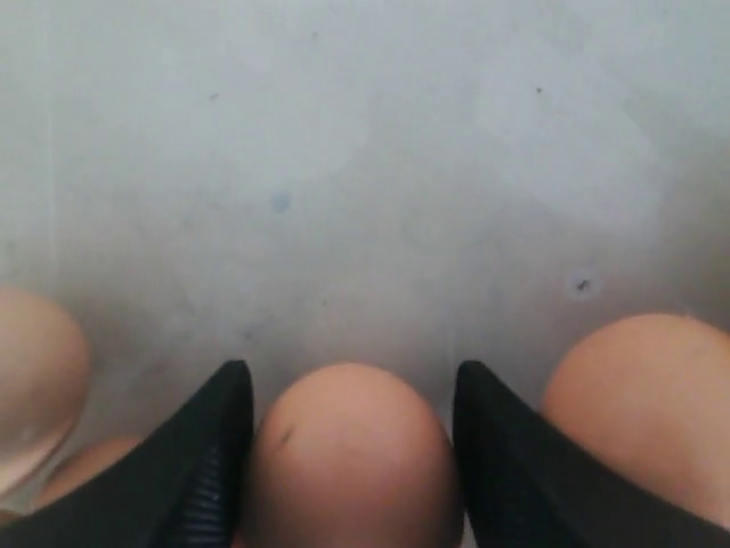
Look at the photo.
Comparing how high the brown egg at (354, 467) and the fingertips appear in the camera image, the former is lower.
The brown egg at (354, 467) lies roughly 1.2 inches from the fingertips.
